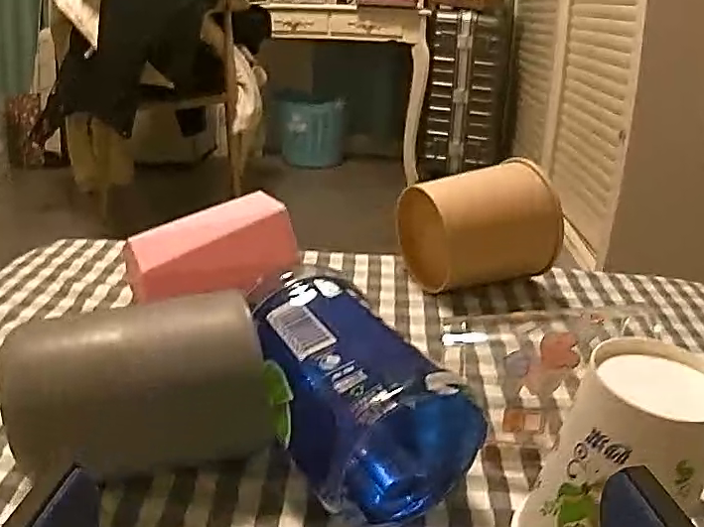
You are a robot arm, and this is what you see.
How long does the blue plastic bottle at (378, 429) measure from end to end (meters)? 0.112 meters
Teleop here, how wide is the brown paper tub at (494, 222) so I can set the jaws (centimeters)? 7.4 centimeters
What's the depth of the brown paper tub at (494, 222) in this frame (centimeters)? 38.0 centimeters
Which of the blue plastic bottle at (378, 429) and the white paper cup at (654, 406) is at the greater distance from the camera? the blue plastic bottle
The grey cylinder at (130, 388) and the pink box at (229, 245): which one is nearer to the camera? the grey cylinder
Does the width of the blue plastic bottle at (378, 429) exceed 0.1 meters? no
